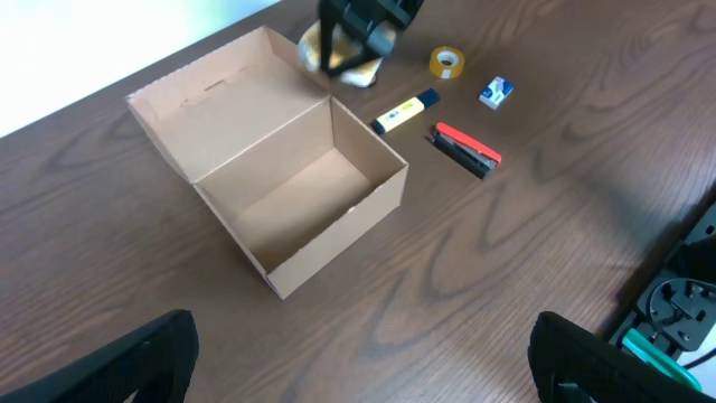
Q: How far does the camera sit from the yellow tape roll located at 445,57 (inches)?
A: 23.5 in.
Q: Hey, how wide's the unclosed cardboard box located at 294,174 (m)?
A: 0.189 m.
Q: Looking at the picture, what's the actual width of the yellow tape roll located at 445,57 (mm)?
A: 53 mm.
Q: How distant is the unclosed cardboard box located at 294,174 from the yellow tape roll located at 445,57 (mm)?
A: 320 mm.
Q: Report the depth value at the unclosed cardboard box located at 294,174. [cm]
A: 50.3 cm.
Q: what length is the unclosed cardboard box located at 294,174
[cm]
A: 29.5 cm.
